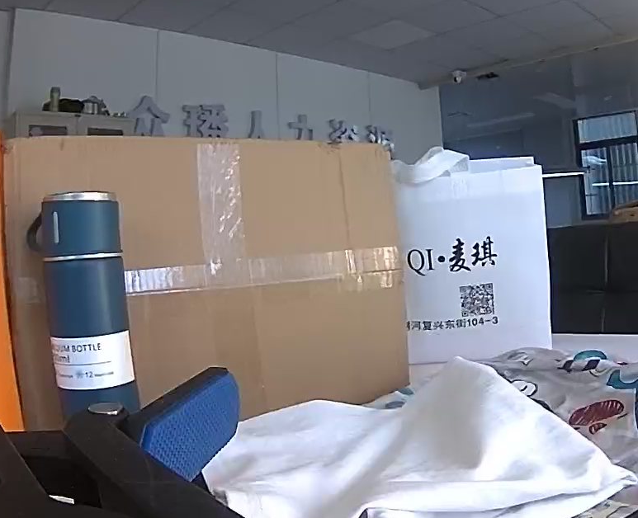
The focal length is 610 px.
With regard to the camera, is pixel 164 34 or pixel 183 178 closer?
pixel 183 178

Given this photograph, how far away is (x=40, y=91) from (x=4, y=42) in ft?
1.43

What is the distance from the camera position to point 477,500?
0.933ft

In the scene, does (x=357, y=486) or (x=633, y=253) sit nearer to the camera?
(x=357, y=486)

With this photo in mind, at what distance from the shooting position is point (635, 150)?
525.0cm

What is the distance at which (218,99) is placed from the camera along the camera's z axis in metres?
4.70

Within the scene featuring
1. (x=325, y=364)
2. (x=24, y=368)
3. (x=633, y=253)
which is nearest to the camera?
(x=24, y=368)

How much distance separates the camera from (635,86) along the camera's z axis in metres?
5.12

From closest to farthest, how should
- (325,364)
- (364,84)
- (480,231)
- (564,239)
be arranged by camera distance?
(325,364), (480,231), (564,239), (364,84)

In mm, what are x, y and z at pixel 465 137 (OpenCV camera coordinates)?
(1512, -1276, 6244)

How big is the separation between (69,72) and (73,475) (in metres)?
4.38

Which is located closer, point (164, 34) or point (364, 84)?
point (164, 34)

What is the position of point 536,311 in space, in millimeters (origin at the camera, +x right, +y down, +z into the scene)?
(279, 70, 760)

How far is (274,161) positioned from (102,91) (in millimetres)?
3919

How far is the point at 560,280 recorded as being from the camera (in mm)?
1778

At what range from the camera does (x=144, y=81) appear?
4.28 m

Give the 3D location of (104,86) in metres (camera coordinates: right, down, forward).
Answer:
(-1.556, -1.181, 4.073)

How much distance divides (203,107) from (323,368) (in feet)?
14.07

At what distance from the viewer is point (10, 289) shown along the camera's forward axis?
46.7 centimetres

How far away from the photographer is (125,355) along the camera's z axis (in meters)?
0.45

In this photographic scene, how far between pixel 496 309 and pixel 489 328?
2.7 centimetres

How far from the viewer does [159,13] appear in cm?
406.0
